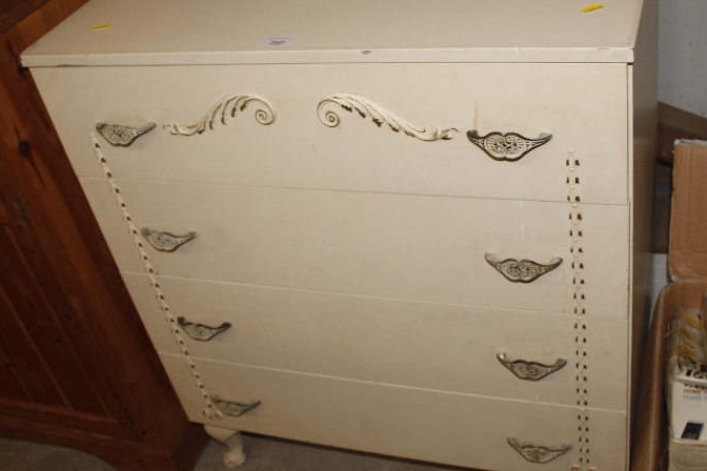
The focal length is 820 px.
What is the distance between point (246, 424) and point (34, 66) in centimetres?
74

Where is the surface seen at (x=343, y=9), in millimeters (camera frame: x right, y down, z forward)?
(-13, -294, 1061)

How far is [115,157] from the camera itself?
1196 millimetres

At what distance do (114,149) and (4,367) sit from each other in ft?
2.12

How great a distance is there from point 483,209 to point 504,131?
124 millimetres

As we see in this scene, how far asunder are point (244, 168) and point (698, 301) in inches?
34.6

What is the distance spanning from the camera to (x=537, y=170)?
97 cm

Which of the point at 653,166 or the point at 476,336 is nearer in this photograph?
the point at 476,336

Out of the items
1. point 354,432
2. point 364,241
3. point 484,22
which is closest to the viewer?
point 484,22

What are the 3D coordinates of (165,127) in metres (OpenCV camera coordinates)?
(-0.25, -0.15, 1.12)

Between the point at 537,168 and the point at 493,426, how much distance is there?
503 mm

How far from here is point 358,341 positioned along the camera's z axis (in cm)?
128

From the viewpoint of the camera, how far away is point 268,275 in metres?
1.25

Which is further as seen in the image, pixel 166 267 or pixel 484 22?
pixel 166 267

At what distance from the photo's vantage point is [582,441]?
49.2 inches

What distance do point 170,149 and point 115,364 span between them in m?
0.50

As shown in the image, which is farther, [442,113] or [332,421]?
[332,421]

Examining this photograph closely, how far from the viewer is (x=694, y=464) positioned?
121 centimetres

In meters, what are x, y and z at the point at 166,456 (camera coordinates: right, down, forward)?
(-0.36, 0.43, 1.61)

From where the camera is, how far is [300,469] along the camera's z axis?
1641 mm

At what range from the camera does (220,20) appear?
3.61 feet

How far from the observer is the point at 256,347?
4.51 ft

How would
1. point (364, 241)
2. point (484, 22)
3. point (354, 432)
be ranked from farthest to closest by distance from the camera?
point (354, 432) → point (364, 241) → point (484, 22)
